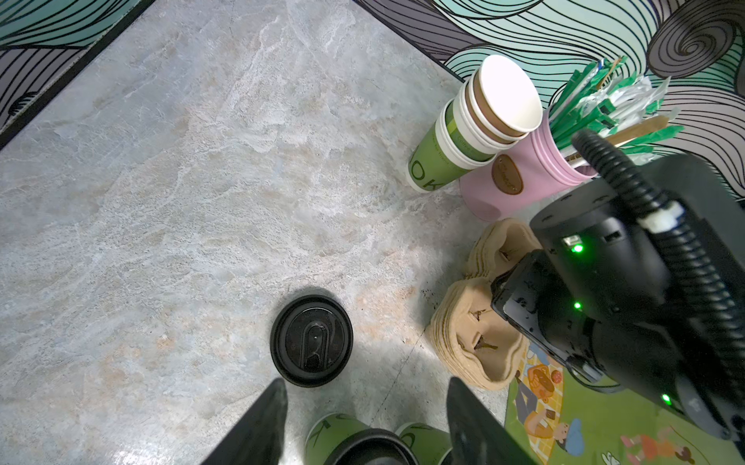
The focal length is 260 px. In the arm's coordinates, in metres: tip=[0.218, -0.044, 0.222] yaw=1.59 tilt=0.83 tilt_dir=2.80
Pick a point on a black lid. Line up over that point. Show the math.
Black lid: pixel (311, 341)
Going straight down, the gripper lands at: (296, 349)
Offset right in the image ≈ 0.016 m
Offset up in the image ≈ 0.006 m
Image right, in the arm's axes = (cos(yaw), sin(yaw)) = (cos(1.59), sin(1.59)) = (-0.019, 1.000)
Image up, in the arm's axes = (-sin(yaw), cos(yaw)) = (-1.000, -0.019)
Move = offset right × image right + offset up × image up = 0.016 × (-0.019, 1.000) + 0.006 × (-1.000, -0.019) = (-0.006, 0.016) m
Goal = tip + move = (0.218, -0.044) + (-0.006, 0.016) = (0.212, -0.028) m
Length of the move = √((-0.006)² + 0.016²) = 0.017 m
Lined up to begin with (within 0.02 m)? 0.017 < 0.02, so yes
